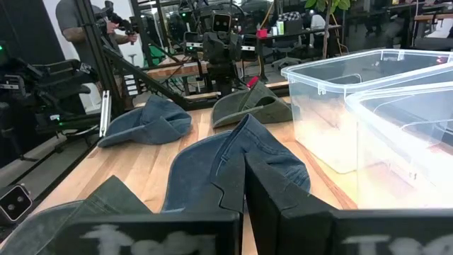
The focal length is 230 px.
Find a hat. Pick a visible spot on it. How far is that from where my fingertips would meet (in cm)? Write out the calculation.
Where the fingertips would meet: pixel (247, 166), depth ~ 10.9 cm
Hat: pixel (154, 124), depth ~ 53.8 cm
Ahead = object depth - fingertip depth = 53.8 - 10.9 = 42.9 cm
Right of the fingertips ~ -17.6 cm
Down from the fingertips ~ -2.5 cm
Straight-line distance = sqrt(ahead**2 + right**2 + down**2) = sqrt(42.9**2 + (-17.6)**2 + (-2.5)**2) = 46.4 cm
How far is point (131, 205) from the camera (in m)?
0.291
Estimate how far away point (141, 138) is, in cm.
55.4
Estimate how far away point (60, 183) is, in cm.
45.8
